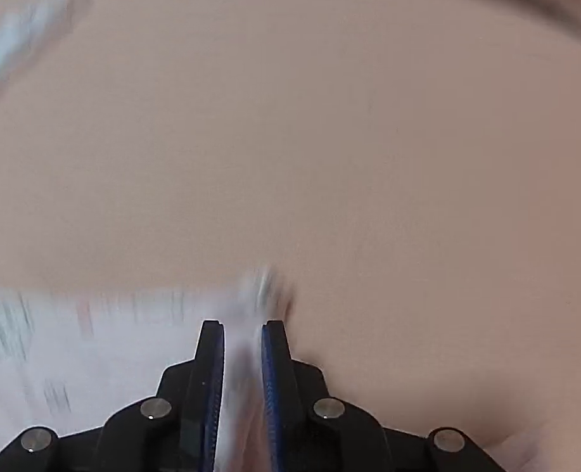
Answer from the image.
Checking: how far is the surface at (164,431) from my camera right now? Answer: 7.1 cm.
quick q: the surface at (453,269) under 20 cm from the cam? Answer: Yes.
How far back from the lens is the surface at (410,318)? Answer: 15.0 cm.
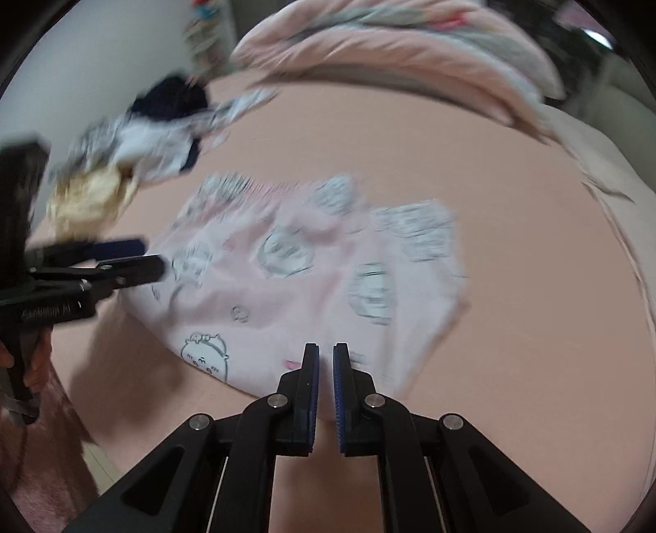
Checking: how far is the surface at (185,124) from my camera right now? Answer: 38.3 cm.
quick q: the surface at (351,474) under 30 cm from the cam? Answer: Yes.
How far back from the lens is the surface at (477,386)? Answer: 16.1 cm.
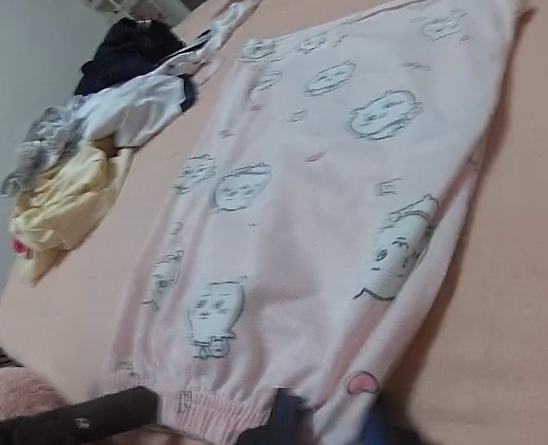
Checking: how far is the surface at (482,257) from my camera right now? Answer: 11.5 cm.
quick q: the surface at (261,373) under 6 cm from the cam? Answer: No.
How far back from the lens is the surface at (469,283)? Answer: 11.3 cm.
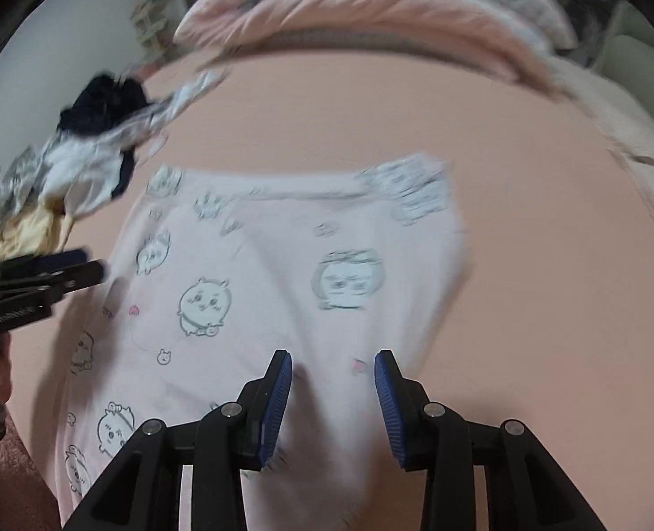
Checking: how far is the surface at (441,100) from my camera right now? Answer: 27.4 cm.
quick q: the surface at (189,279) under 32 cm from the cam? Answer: Yes.
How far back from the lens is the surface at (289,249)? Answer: 15.9 cm.
